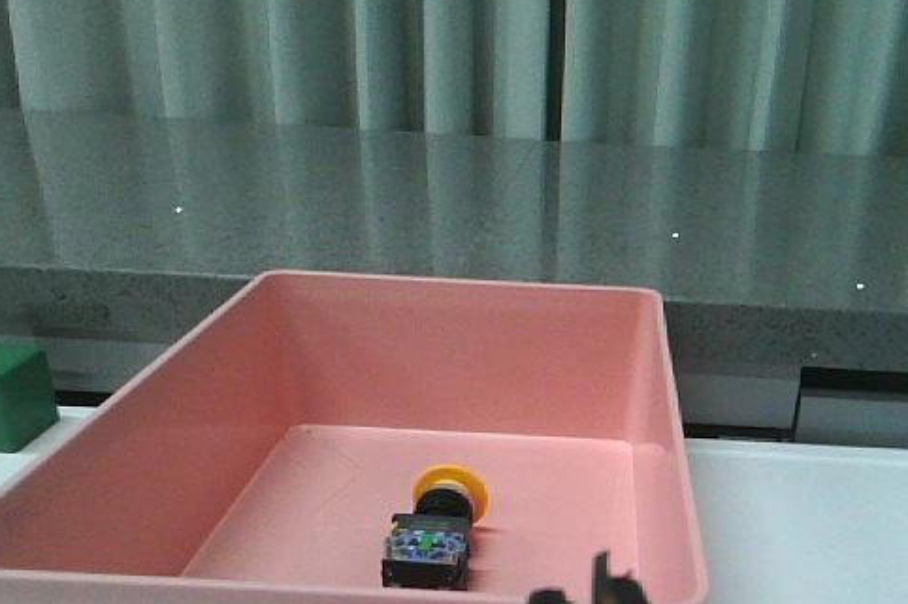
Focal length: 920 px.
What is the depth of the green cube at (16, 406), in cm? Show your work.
Physical size ≈ 6.3 cm
Endpoints: (16, 345), (16, 448)
Size in the image = 448 - 345 = 103 px
Distance from the camera = focal length * physical size / size in the image = 920 * 6.3 / 103 = 56.3 cm
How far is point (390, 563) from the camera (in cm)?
41.4
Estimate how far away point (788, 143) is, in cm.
116.5
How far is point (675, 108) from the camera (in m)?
1.12
